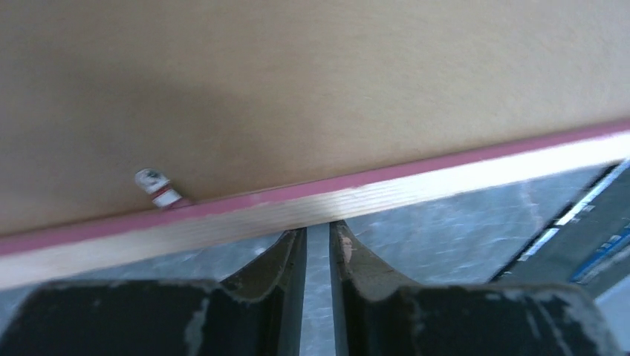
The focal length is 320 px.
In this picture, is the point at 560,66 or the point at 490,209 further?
the point at 490,209

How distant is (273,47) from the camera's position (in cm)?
10.4

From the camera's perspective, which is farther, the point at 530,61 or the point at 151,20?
the point at 530,61

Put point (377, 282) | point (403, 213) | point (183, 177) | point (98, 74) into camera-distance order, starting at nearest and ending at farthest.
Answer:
point (377, 282), point (98, 74), point (183, 177), point (403, 213)

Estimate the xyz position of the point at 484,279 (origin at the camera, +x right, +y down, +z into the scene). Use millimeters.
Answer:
(110, 68, 214)

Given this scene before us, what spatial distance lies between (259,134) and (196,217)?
4.2cm

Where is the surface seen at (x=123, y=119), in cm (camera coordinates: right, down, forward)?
(-6.5, -2.0, 10.6)

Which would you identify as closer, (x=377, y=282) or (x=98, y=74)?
(x=377, y=282)

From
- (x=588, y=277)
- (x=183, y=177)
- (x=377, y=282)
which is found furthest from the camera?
(x=588, y=277)

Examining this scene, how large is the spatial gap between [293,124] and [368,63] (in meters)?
0.035

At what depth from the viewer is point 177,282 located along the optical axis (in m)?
0.034

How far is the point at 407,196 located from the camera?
146 millimetres

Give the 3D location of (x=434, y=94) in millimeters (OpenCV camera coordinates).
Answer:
(45, -33, 124)

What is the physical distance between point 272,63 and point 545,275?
0.764 feet

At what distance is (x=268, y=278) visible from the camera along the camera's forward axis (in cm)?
7.6

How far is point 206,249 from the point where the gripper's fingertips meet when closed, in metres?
0.053

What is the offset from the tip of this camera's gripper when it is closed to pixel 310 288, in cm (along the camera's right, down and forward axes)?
(-0.4, 4.3, 3.1)

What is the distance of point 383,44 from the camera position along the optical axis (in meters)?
0.108

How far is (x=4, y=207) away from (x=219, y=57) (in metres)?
0.097

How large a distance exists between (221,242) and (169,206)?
26 mm

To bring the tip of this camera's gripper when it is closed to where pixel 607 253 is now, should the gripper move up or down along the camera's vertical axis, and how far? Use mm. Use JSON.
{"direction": "down", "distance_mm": 33}

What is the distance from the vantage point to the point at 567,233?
0.197 meters

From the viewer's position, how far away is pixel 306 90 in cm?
11.4

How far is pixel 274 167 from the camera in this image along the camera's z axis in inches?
5.09

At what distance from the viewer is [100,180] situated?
11.7 cm

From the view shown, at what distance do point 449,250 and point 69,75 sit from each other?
18.8 cm

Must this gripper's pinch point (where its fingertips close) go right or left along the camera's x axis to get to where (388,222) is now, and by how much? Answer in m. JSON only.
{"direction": "right", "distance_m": 0.036}
